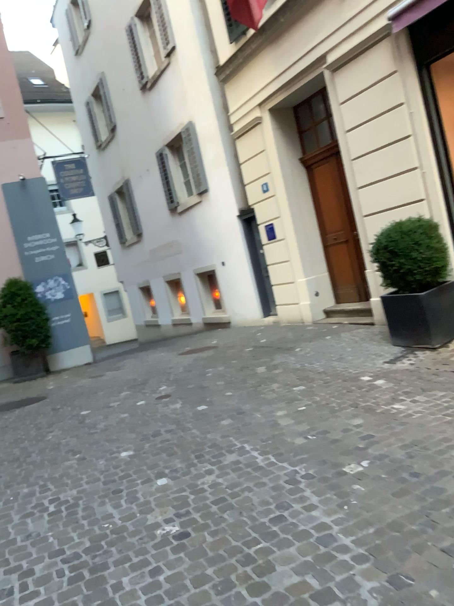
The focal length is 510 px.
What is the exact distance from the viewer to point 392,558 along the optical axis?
209 centimetres

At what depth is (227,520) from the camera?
2590 millimetres

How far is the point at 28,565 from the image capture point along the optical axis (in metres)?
2.49

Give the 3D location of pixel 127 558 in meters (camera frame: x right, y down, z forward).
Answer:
(-0.47, 1.25, 2.42)

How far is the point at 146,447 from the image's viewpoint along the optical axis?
3906mm

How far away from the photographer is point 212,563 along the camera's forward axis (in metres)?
2.25

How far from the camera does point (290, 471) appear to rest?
3062mm

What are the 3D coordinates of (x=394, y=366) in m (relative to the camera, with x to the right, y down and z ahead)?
(1.66, 0.69, 4.97)

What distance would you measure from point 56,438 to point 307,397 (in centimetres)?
232

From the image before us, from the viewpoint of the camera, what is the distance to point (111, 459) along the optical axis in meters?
3.79

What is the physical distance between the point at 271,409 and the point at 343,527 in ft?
6.63

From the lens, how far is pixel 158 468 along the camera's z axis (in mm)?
3430

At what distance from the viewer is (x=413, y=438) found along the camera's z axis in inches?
129

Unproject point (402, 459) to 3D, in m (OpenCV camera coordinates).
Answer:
(1.04, 0.96, 2.99)

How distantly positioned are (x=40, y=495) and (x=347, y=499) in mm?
2014
